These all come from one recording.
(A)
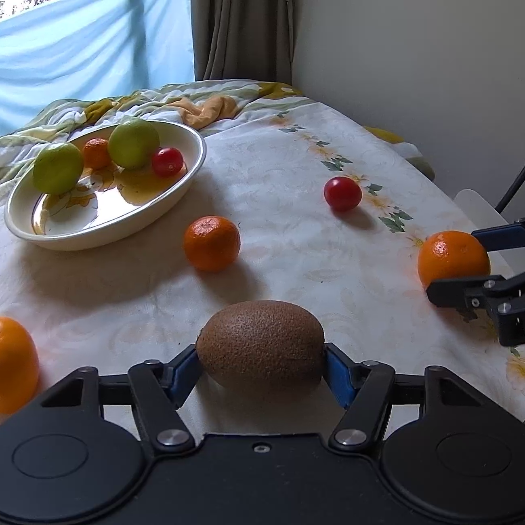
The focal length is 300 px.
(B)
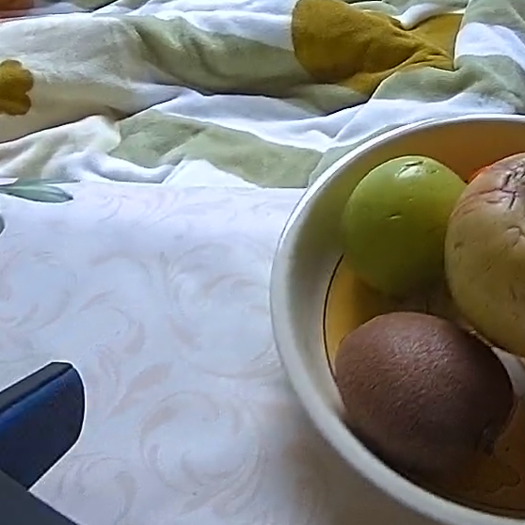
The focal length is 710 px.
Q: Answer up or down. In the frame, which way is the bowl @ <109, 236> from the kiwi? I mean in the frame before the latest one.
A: up
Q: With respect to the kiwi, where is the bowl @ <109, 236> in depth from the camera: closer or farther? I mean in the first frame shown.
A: farther
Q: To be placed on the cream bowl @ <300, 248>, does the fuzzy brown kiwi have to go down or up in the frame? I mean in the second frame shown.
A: up
